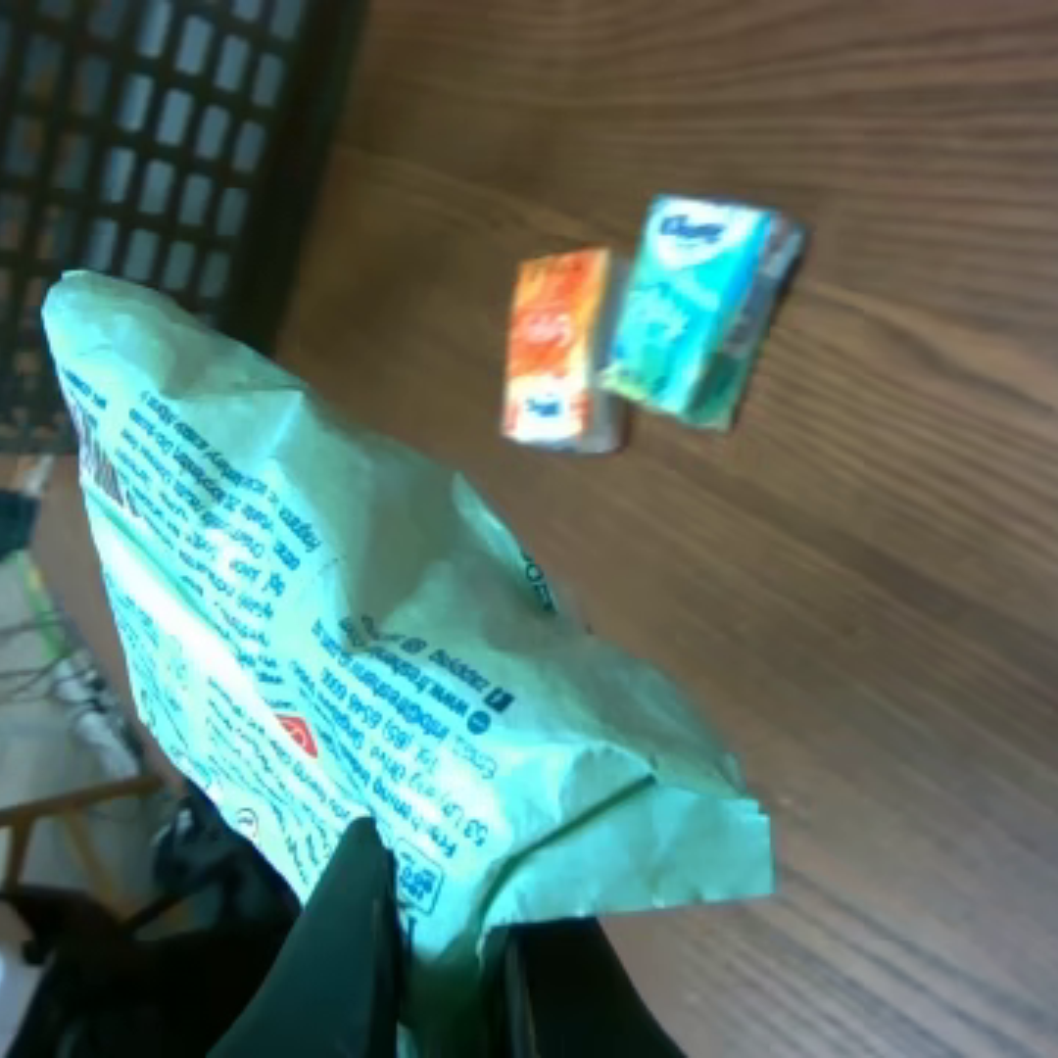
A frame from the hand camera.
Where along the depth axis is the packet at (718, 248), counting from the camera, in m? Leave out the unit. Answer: 0.320
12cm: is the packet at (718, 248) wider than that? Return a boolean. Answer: false
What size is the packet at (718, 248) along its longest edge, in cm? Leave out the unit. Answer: 7.2
